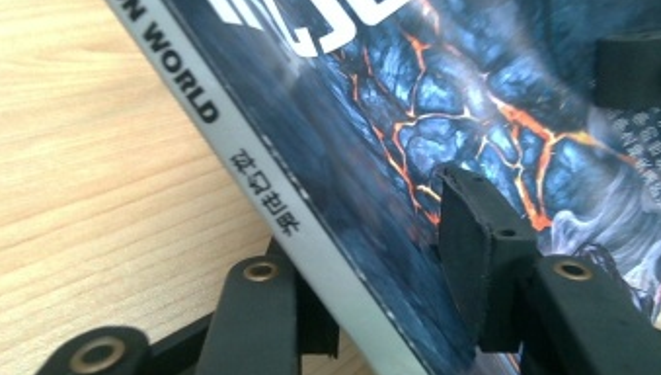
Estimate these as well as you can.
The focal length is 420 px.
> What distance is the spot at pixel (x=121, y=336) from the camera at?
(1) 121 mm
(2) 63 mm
2
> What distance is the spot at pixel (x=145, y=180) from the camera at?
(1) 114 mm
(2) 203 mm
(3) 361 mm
2
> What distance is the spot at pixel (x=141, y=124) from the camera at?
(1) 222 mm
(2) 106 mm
1
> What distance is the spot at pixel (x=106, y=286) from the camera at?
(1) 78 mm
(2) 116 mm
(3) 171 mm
3
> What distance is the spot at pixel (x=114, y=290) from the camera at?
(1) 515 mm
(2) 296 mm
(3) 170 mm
3
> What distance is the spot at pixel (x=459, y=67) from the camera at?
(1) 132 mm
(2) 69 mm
1
